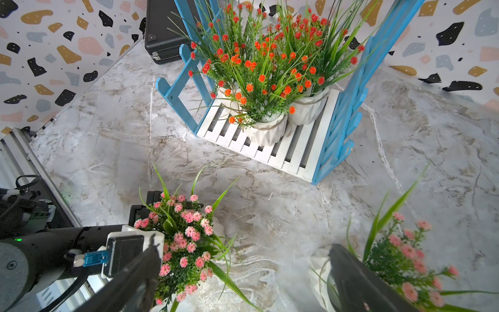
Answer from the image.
To reach the pink plant near (x=408, y=288), the hand has to go right.
The in-plane displacement between the gripper axis and the pot near (x=309, y=106) amounts to 11.6 cm right and 1.7 cm up.
From the hand camera's perspective, the pink plant near (x=408, y=288) is offset from the gripper centerline by 6.3 cm down.
